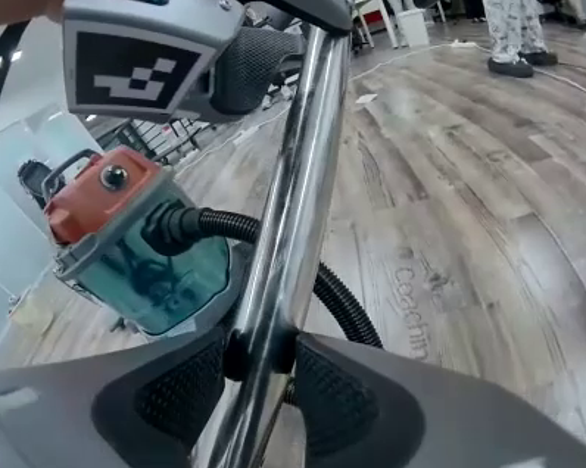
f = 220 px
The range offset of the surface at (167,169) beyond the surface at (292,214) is 237 mm.
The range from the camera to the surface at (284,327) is 99 mm.
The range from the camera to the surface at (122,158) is 286 mm.
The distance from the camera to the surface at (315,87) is 116 mm.
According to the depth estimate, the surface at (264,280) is 101 mm from the camera.
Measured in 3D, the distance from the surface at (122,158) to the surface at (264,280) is 348 mm.
